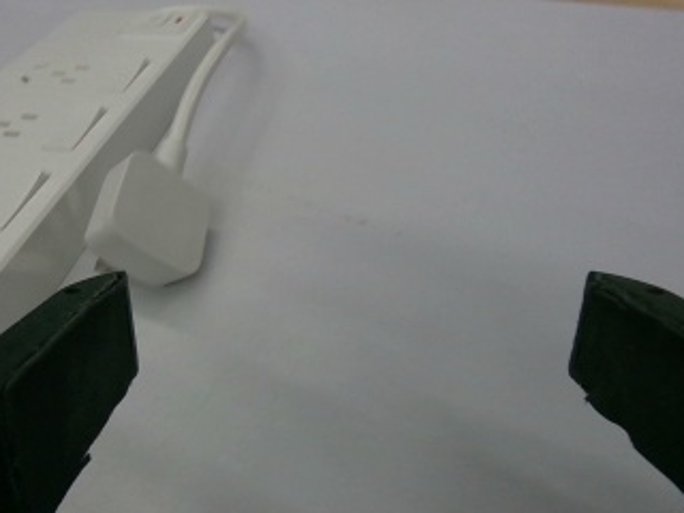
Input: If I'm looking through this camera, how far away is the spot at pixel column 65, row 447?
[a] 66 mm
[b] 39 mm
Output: a
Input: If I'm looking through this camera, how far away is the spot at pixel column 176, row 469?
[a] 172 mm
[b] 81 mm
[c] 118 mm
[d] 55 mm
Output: c
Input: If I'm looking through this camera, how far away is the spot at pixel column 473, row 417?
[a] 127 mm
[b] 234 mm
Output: a
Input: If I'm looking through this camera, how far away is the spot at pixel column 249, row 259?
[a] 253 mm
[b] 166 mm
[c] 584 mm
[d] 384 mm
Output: b
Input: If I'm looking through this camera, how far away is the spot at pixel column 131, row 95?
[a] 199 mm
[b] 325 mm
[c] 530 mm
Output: a
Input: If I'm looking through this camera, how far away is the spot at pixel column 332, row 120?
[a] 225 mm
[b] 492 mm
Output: a
